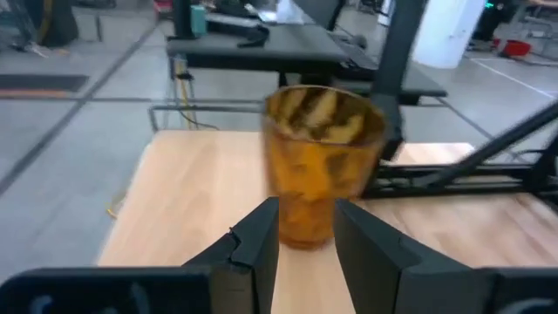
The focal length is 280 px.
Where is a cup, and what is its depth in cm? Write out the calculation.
Location: (324, 125)
Edge pixels: (323, 86), (323, 244)
Size in pixels = 244 - 86 = 158 px
Actual size ≈ 12.8 cm
Depth = focal length × actual size / size in pixels = 280 × 12.8 / 158 = 22.7 cm
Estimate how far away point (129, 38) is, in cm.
375.9
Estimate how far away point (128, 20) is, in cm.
440.7
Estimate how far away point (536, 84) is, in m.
3.807
